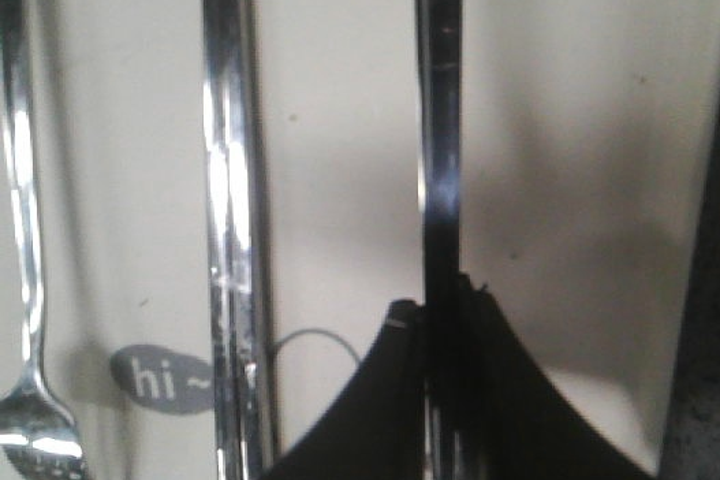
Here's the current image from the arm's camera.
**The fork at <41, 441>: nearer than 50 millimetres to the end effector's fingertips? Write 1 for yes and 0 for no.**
0

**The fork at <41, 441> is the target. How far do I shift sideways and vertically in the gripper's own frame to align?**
96 millimetres to the left, 47 millimetres down

